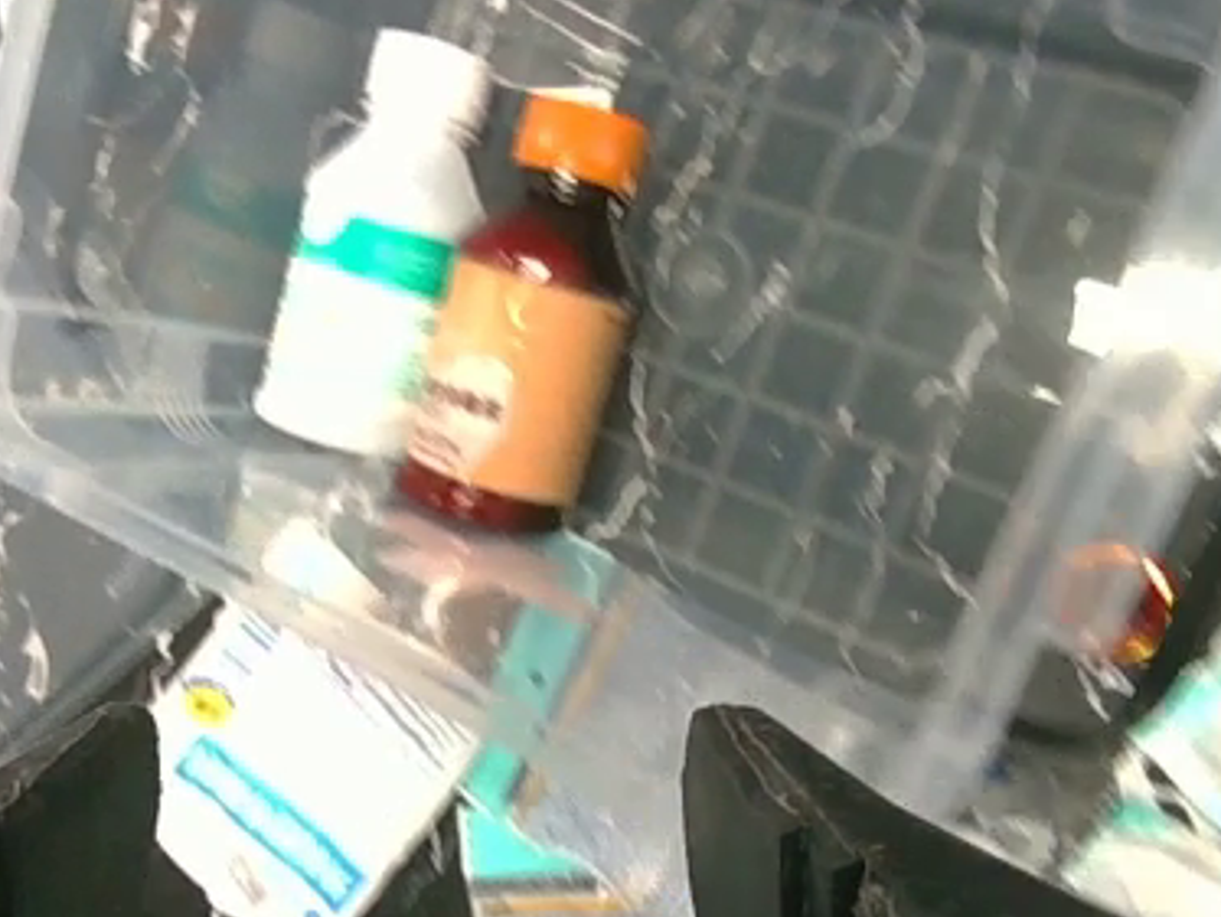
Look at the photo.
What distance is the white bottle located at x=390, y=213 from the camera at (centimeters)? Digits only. 30.4
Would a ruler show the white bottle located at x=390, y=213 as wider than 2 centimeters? Yes
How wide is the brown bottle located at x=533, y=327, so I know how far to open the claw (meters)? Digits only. 0.043
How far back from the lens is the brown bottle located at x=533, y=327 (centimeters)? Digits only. 28.9
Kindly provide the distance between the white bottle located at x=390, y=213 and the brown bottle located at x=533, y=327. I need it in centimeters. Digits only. 4.7
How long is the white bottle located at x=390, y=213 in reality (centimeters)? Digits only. 9.9
